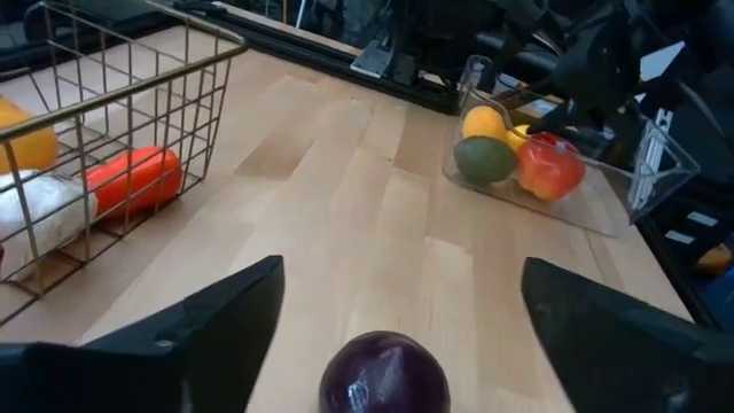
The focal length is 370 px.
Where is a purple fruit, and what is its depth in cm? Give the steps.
Position in the image: (384, 373)
Endpoints: (323, 371), (443, 371)
Apparent span = 443 - 323 = 120 px
Real span ~ 6.5 cm
Distance from the camera = focal length * real span / apparent span = 370 * 6.5 / 120 = 20.0 cm
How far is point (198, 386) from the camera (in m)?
0.068
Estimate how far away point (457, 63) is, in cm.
60.9
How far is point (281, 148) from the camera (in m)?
0.409
